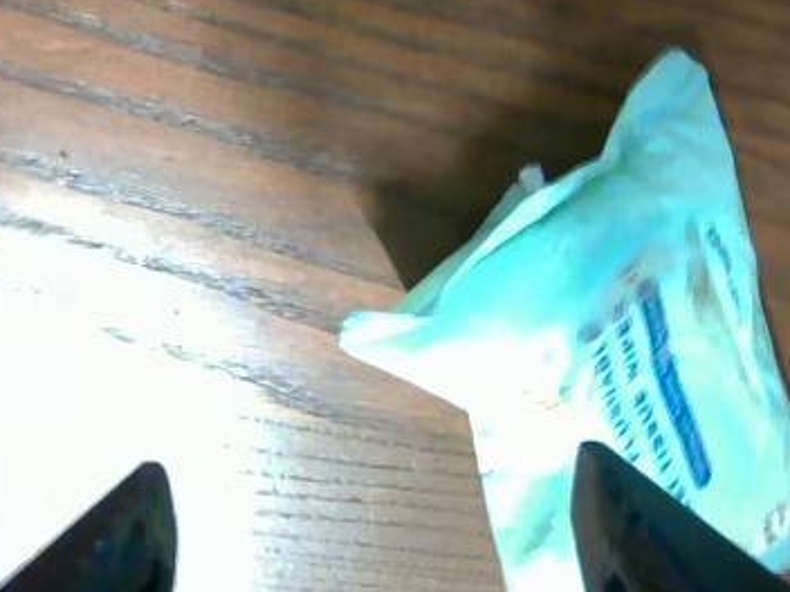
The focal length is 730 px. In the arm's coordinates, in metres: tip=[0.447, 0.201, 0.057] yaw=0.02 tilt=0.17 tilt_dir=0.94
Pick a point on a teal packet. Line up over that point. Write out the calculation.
Teal packet: at (582, 328)
Where the gripper would land: (324, 319)
Error right in the image ≈ 0.043 m
Error up in the image ≈ 0.010 m
Image right, in the arm's axes = (cos(yaw), sin(yaw)) = (cos(0.02), sin(0.02)) = (1.000, 0.020)
Image up, in the arm's axes = (-sin(yaw), cos(yaw)) = (-0.020, 1.000)
Move = error right × image right + error up × image up = 0.043 × (1.000, 0.020) + 0.010 × (-0.020, 1.000) = (0.043, 0.011) m
Goal = tip + move = (0.447, 0.201) + (0.043, 0.011) = (0.490, 0.212) m
Distance to move = √(0.043² + 0.011²) = 0.044 m
Lined up already (within 0.02 m)? 0.044 ≥ 0.02, so no
